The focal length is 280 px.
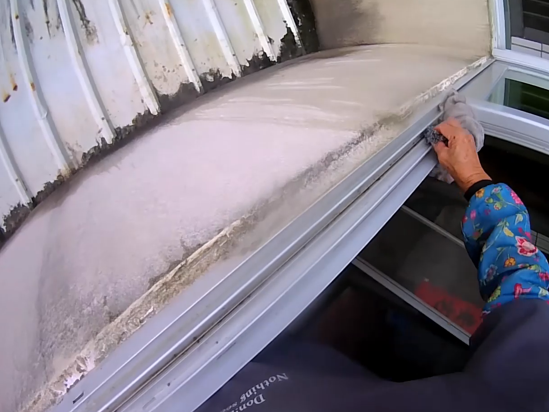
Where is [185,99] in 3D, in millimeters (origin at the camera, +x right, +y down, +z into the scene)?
(-415, -483, 1165)

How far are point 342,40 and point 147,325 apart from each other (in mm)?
1543

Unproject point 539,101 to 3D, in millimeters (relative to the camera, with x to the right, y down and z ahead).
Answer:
(1506, -665, 983)

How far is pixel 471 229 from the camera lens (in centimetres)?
32.3

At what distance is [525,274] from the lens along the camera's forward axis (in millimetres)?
218

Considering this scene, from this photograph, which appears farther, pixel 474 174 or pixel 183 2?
pixel 183 2

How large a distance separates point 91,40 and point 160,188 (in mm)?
1007

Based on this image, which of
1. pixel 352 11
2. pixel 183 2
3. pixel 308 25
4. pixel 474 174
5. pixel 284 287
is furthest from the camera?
pixel 308 25

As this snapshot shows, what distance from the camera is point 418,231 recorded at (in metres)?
1.804

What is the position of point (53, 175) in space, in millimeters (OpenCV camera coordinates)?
(-951, -149, 907)

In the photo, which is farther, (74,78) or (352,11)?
(352,11)

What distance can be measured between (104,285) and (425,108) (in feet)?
1.874

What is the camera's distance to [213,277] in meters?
0.258

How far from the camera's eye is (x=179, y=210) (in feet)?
1.069

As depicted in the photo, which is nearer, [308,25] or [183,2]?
[183,2]

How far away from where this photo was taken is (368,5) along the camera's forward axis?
1024 mm

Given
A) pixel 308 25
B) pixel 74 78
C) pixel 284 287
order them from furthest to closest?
pixel 308 25 → pixel 74 78 → pixel 284 287

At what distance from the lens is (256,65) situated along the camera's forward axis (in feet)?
4.352

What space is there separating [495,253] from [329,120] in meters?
0.314

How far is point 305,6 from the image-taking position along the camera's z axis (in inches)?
51.90

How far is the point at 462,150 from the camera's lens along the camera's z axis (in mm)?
359

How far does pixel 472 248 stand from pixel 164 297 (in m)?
0.391

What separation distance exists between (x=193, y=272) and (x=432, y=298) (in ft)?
6.476
